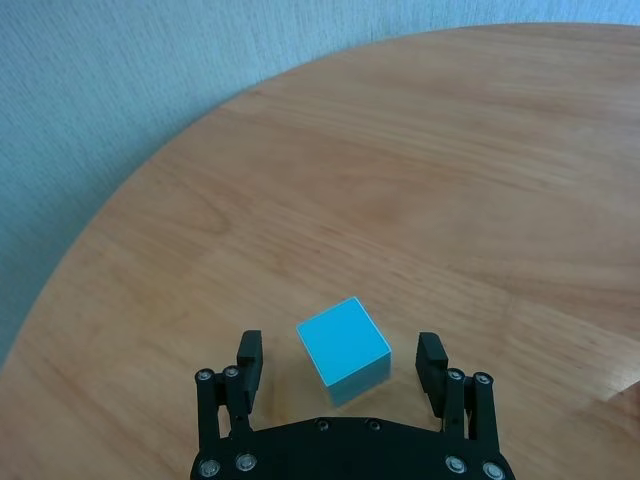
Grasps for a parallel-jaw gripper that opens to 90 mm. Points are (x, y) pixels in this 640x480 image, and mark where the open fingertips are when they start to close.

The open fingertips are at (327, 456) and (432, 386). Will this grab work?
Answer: No

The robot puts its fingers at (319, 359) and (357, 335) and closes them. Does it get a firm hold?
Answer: No

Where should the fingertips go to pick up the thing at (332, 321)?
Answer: [[294, 388], [394, 333]]

